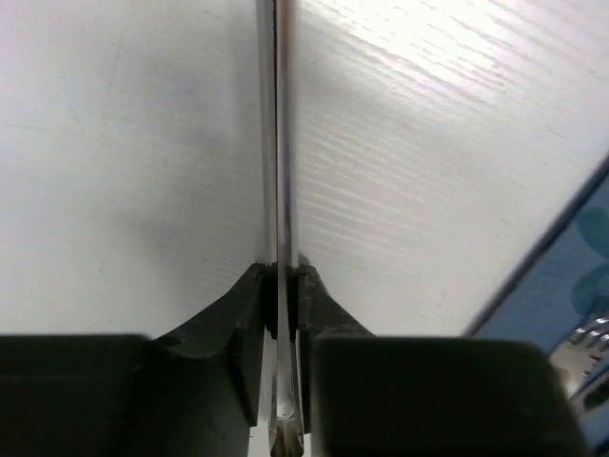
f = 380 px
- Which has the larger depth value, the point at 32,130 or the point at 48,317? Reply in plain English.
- The point at 48,317 is more distant.
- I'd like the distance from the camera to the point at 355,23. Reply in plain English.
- I'd estimate 10.9 cm.
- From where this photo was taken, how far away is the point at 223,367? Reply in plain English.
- That's 6.1 cm.
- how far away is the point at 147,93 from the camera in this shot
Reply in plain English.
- It's 11.7 cm away.
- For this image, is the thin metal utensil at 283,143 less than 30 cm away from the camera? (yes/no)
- Yes.
